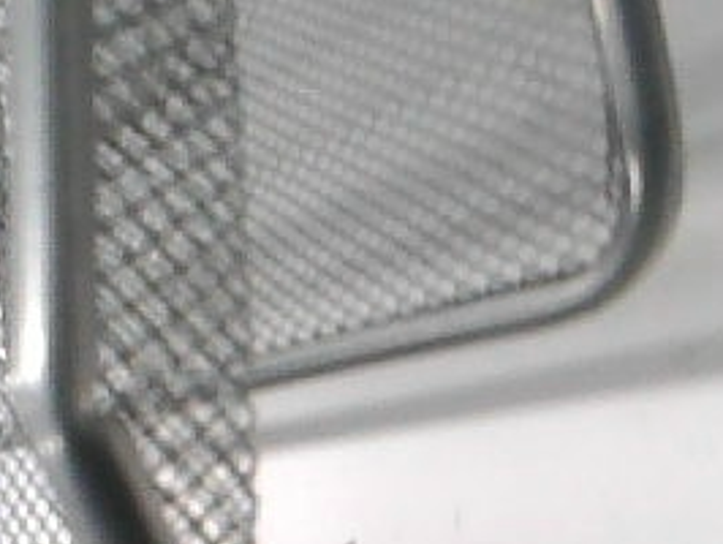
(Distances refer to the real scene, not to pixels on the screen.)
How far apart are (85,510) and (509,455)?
0.529 ft

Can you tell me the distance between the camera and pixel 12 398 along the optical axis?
71mm

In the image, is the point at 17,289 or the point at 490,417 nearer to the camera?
the point at 17,289

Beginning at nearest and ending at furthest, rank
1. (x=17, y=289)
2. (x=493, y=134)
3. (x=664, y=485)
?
(x=17, y=289)
(x=664, y=485)
(x=493, y=134)

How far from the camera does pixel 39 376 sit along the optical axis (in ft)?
0.233

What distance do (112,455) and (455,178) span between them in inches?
6.91

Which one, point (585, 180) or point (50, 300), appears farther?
point (585, 180)

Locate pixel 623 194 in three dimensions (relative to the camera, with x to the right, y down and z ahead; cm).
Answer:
(2.9, -0.8, 15.2)

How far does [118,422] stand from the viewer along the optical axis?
75 millimetres

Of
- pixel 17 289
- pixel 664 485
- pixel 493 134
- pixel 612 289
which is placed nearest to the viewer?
pixel 17 289

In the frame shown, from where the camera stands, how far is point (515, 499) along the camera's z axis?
228mm

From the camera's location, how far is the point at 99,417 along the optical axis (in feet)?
0.243

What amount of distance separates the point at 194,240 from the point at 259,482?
200 mm

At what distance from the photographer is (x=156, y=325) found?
8.0 centimetres

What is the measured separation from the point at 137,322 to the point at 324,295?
192 millimetres

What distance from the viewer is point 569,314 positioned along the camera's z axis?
166mm

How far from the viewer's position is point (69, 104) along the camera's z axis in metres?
0.071

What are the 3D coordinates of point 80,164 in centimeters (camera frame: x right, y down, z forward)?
(-1.5, -0.6, 7.2)

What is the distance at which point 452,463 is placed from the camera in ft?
0.787

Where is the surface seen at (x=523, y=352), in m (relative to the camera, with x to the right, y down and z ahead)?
(0.027, 0.014, 0.231)

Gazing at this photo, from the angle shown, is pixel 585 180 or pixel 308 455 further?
pixel 308 455

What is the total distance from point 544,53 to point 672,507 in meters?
0.078
